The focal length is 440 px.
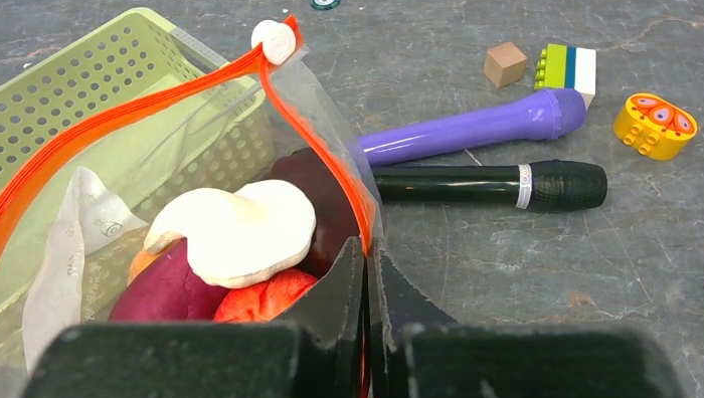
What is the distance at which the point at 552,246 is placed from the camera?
1.182 feet

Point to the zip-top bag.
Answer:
(304, 120)

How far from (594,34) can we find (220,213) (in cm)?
48.7

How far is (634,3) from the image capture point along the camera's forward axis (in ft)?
1.667

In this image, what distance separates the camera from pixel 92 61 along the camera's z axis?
17.52 inches

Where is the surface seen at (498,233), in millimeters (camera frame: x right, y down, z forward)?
(127, 30, 371)

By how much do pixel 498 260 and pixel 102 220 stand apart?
286 mm

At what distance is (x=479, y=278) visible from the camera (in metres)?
0.352

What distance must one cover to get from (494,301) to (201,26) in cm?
47.8

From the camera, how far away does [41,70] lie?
41.5 cm

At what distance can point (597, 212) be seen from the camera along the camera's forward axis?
1.220 feet

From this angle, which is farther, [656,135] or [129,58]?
[129,58]

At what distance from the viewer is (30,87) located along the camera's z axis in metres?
0.417

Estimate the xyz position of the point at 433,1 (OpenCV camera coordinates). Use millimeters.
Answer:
(104, -250, 542)

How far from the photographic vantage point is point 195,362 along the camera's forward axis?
0.107 ft

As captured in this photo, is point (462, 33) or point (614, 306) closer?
point (614, 306)

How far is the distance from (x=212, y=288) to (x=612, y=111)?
41.9cm

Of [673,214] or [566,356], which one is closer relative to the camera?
[566,356]
